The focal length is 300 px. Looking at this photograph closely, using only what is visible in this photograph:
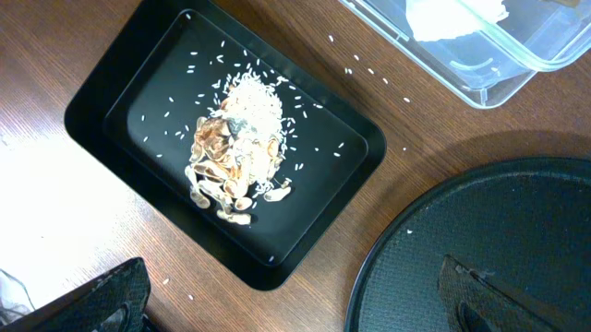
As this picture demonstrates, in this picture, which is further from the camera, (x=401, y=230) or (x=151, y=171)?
(x=151, y=171)

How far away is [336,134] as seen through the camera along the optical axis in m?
0.30

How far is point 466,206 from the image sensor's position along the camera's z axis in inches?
11.53

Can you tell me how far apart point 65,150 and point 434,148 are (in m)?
0.40

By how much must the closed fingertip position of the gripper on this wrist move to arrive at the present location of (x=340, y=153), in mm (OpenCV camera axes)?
(46, -47, 210)

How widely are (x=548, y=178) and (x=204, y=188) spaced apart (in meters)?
0.34

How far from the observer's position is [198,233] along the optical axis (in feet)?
0.97

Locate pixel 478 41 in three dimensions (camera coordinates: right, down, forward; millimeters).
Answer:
(177, -121, 287)

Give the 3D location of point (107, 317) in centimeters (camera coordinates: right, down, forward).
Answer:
(-4.8, 3.9, 7.5)

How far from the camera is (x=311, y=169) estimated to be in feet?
1.01

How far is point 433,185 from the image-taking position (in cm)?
29.9

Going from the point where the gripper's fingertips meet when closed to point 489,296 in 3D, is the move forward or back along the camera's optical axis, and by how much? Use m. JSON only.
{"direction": "back", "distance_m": 0.024}

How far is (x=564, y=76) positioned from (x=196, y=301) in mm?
439

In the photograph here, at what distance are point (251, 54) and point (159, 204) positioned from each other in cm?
17.9

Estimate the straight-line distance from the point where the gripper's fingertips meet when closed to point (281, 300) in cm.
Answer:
24.4

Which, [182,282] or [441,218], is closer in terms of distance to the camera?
[441,218]

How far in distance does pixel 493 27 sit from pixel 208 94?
25.5cm

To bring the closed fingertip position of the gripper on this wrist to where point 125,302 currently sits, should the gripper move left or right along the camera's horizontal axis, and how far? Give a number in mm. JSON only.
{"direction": "left", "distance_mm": 46}

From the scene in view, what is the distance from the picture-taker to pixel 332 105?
29.3cm

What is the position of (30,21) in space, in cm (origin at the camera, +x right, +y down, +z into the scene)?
(-30.5, -16.7, 34.1)

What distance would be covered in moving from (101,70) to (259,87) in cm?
15.4

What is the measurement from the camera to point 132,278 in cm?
8.6

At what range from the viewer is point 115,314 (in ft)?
0.26

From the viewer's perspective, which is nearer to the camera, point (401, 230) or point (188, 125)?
point (401, 230)

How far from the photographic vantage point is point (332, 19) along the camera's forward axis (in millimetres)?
308
